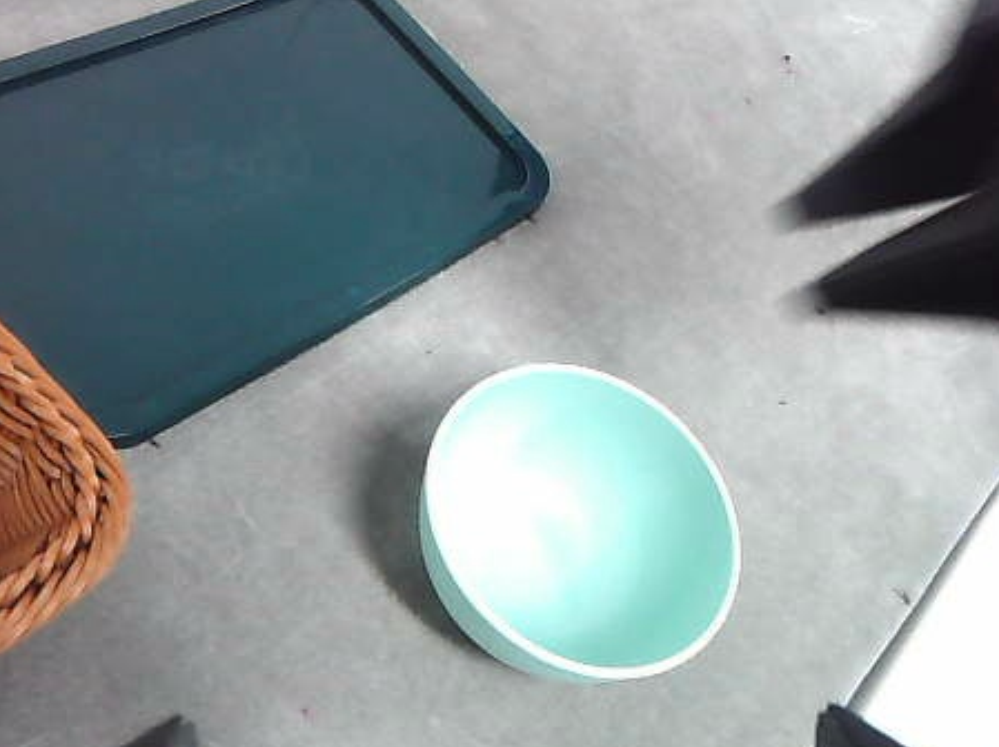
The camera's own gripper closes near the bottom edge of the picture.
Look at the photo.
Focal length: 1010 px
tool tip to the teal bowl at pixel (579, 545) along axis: 273 millimeters
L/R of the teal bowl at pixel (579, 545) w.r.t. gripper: Right
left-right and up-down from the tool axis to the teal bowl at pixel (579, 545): 27 millimeters to the right and 92 millimeters down
